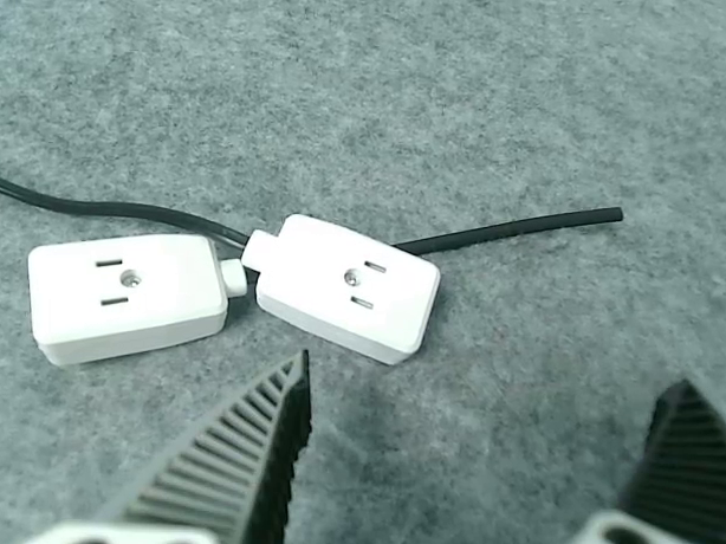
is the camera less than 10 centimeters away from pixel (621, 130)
No
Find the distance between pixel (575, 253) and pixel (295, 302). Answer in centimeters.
9.0 centimeters
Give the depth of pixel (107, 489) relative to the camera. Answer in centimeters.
13.4 centimeters
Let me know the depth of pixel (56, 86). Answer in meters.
0.178 meters
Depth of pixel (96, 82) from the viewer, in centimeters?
17.9 centimeters
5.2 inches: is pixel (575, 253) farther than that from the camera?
Yes
